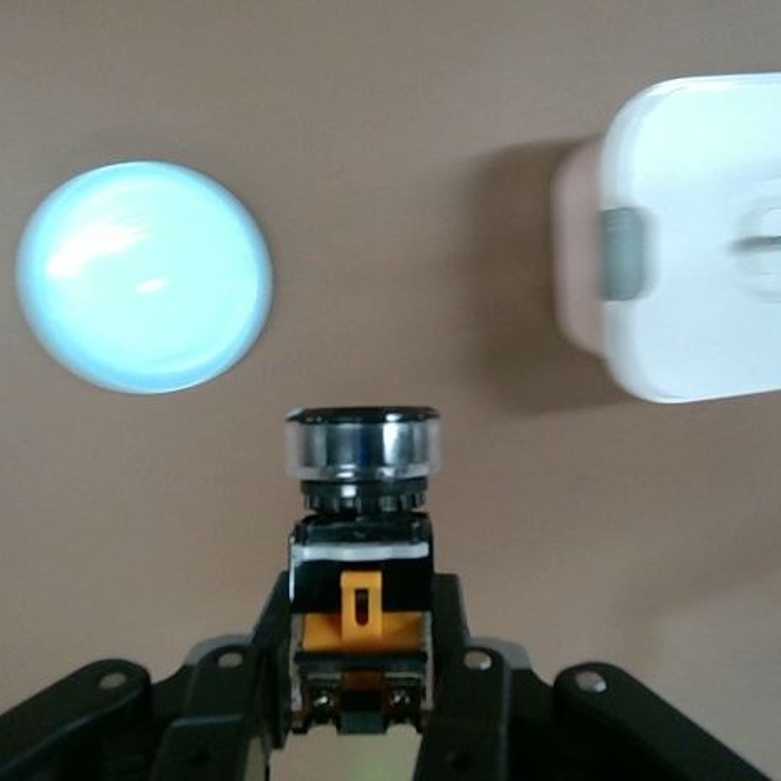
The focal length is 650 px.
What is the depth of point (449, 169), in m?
0.578
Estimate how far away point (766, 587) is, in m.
0.761
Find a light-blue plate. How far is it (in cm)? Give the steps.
Position in the image: (144, 275)
Endpoints: (17, 277), (271, 277)
Apparent size = 271 - 17 = 254 px
Actual size ≈ 20.2 cm
Depth = focal length * actual size / apparent size = 650 * 20.2 / 254 = 51.7 cm
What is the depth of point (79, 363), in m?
0.526
